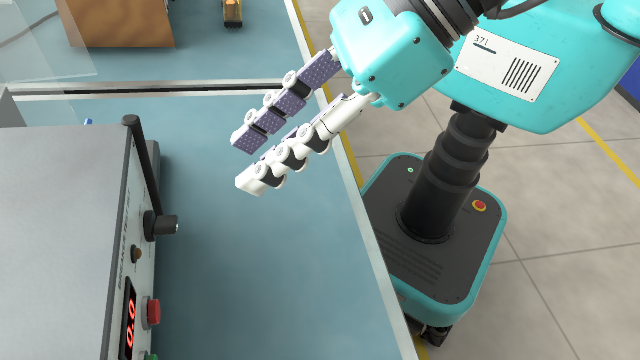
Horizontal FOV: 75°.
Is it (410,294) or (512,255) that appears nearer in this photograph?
(410,294)

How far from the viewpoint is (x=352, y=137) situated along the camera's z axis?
195.4 cm

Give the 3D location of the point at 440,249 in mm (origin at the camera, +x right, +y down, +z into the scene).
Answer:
(374, 216, 1296)

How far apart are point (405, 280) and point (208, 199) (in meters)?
0.821

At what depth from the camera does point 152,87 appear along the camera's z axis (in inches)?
26.59

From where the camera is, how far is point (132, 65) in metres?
0.703

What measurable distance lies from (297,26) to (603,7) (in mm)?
561

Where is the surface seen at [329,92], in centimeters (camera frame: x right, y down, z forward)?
(4.9, -45.4, 216.5)

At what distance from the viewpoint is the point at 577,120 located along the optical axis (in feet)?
7.486

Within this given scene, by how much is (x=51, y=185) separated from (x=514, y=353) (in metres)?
1.438

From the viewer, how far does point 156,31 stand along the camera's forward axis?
714 mm

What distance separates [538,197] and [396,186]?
806mm

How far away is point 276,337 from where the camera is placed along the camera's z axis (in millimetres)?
430

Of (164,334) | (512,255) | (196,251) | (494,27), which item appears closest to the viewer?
(164,334)

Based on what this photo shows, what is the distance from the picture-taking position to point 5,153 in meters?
0.343

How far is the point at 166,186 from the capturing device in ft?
1.778

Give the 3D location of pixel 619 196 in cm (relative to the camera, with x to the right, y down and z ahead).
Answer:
(137.5, 7.6, 191.6)

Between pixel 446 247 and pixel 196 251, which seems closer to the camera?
pixel 196 251

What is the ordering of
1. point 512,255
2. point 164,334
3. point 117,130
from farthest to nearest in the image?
point 512,255 → point 164,334 → point 117,130

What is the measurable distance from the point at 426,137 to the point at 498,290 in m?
0.807

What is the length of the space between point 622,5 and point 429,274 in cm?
80.1

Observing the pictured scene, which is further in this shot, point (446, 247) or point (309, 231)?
point (446, 247)

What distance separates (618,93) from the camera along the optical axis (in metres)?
2.529
